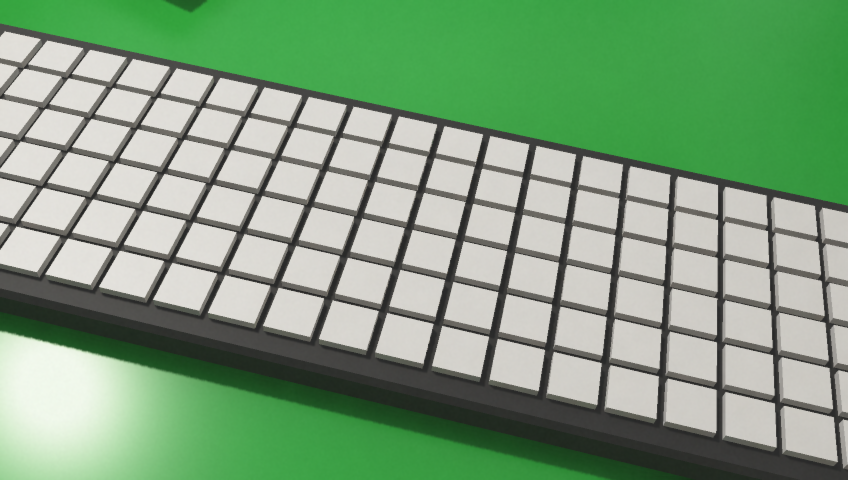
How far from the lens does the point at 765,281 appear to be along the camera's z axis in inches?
12.50

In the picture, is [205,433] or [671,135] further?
[671,135]

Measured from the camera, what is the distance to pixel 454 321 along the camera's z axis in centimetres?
29.5

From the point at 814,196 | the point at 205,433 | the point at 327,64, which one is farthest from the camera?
the point at 327,64

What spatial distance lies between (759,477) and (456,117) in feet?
0.63

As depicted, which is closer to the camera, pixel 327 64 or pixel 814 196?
pixel 814 196

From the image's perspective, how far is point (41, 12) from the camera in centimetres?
40.7

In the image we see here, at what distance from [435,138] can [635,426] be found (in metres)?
0.14

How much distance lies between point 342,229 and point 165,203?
0.213ft

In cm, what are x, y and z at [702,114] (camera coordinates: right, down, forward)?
(12.7, -5.7, 40.0)

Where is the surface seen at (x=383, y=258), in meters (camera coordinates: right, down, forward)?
(-0.014, 0.007, 0.310)

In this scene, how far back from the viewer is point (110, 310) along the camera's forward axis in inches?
11.42

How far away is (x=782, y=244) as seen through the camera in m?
0.33

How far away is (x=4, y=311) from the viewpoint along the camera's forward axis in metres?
0.30

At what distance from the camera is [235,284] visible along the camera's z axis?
29.7 centimetres

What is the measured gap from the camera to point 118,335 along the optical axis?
29.4 centimetres

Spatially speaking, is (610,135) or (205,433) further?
(610,135)

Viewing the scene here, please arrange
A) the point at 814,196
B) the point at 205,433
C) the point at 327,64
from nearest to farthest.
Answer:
the point at 205,433
the point at 814,196
the point at 327,64

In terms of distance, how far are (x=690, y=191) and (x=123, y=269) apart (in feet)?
0.70

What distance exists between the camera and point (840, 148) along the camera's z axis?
15.48 inches

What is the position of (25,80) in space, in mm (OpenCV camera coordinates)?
(-160, -64, 352)

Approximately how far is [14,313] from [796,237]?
0.931 ft

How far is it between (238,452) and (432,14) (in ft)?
0.80
